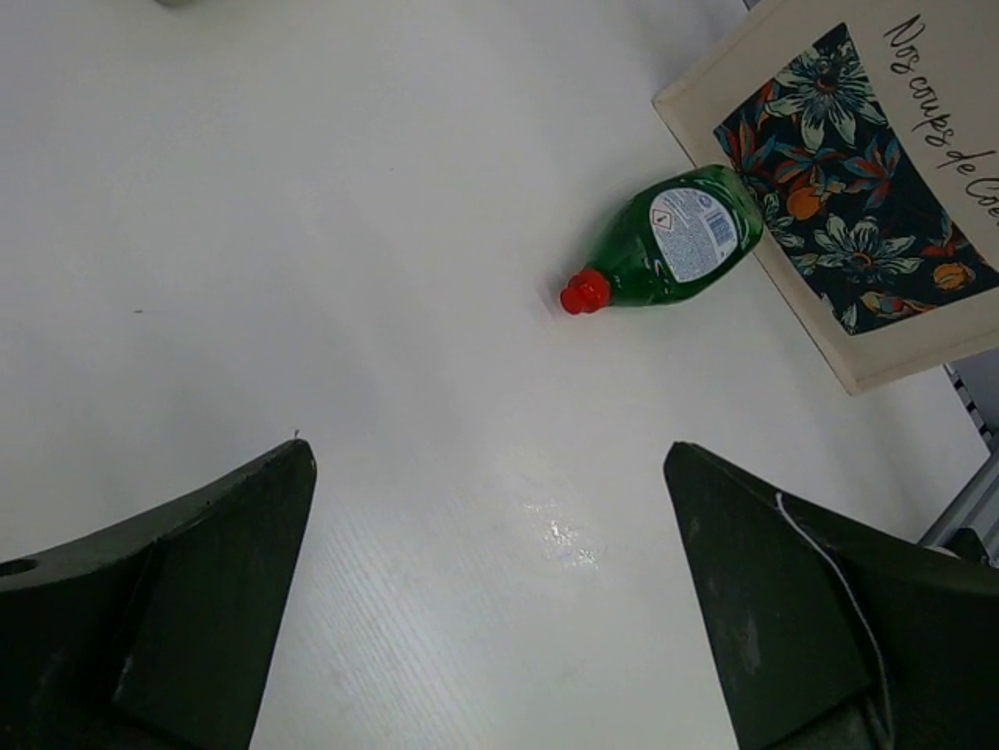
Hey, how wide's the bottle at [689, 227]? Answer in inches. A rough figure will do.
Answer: 3 in
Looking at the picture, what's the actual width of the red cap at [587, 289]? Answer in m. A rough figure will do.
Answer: 0.04 m
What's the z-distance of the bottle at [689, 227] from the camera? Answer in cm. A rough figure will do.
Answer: 47 cm
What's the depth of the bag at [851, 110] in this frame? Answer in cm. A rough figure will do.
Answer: 45 cm
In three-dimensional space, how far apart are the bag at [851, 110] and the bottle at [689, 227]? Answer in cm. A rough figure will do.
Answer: 15 cm
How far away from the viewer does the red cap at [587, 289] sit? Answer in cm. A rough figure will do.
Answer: 42 cm
